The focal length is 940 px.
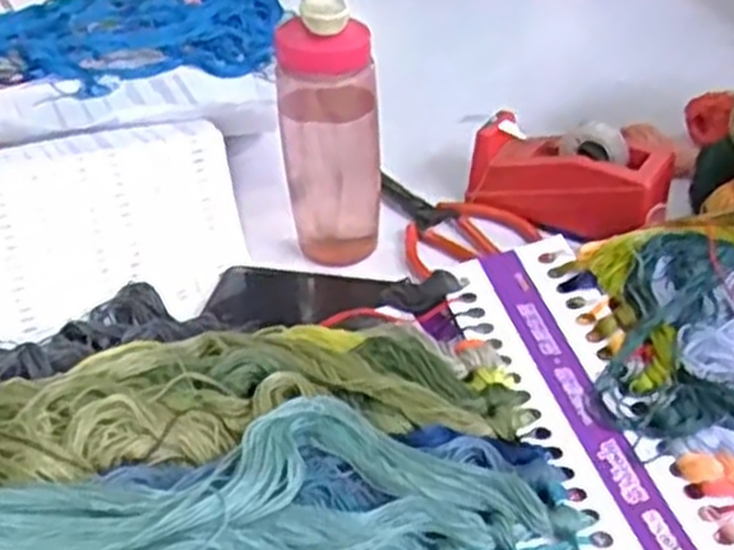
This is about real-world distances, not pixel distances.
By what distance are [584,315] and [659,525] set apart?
0.462 ft

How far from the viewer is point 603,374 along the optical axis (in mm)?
513

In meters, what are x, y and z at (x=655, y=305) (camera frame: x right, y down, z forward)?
(0.166, 0.018, 0.541)

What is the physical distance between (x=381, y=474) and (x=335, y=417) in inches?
1.48

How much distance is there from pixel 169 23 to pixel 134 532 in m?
0.747

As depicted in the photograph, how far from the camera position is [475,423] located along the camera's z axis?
0.479 metres

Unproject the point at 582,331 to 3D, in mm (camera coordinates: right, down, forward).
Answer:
(123, 32, 537)

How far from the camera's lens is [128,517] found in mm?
419

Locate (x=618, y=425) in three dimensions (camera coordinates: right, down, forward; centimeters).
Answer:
(13.0, 7.8, 48.8)

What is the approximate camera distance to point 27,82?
96.1cm

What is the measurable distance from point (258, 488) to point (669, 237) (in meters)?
0.309

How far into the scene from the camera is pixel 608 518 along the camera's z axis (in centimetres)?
44.2

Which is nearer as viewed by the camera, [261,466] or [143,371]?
[261,466]

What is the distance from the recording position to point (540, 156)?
73.4 cm

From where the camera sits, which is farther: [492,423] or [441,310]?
[441,310]

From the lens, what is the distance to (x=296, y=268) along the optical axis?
70.6cm

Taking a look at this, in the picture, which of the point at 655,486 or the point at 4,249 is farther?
the point at 4,249

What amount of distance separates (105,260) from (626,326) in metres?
0.362

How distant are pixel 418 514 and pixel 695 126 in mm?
533

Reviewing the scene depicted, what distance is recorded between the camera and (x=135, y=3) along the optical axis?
1.068m

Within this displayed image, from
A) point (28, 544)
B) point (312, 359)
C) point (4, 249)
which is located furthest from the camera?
point (4, 249)

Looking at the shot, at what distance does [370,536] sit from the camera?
1.398ft

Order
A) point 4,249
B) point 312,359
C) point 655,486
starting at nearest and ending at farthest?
point 655,486
point 312,359
point 4,249
